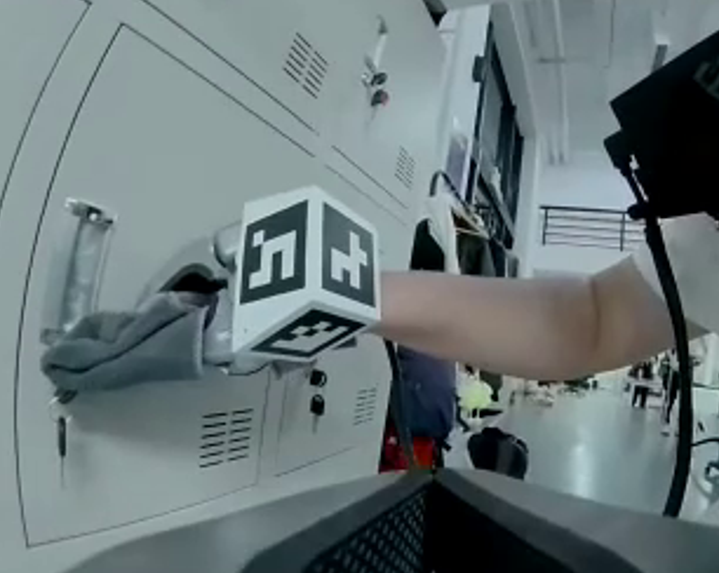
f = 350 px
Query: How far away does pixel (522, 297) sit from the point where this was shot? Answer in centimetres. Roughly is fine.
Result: 29 cm.
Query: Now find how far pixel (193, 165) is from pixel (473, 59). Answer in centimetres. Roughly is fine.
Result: 267 cm.
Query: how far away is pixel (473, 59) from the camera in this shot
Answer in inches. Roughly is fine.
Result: 89 in.
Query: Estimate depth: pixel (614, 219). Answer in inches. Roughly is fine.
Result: 209 in.
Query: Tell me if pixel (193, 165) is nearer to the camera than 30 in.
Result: Yep.
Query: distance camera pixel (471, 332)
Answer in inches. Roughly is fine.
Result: 11 in.
